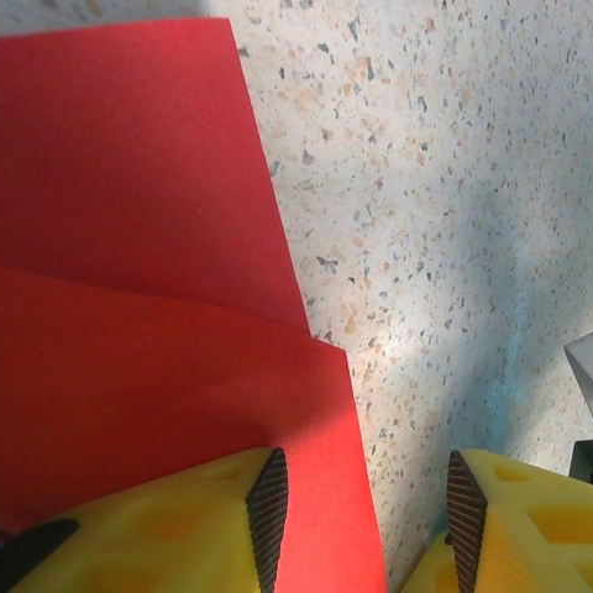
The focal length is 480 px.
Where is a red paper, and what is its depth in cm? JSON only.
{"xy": [116, 173], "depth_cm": 6.5}
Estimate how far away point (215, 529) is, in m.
0.062
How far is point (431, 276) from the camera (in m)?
0.139
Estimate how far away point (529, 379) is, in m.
0.219
